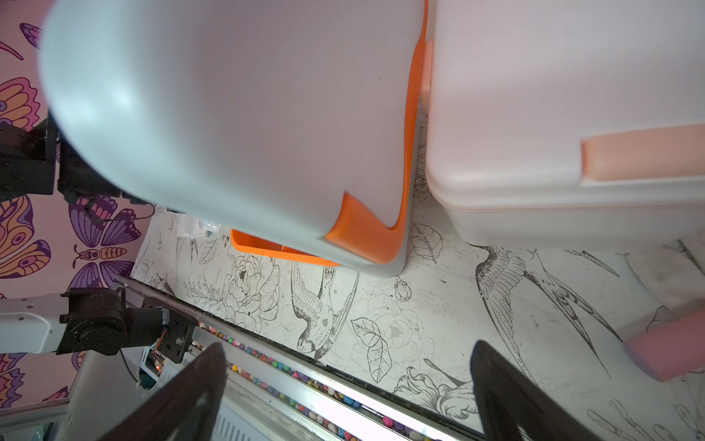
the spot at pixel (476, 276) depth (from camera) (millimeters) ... 253
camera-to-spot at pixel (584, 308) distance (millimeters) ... 207
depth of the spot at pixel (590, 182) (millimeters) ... 110
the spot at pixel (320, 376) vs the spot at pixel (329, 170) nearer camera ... spot at pixel (329, 170)
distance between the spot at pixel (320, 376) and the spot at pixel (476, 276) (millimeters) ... 214
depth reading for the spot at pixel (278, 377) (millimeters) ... 334
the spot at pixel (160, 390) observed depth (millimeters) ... 72
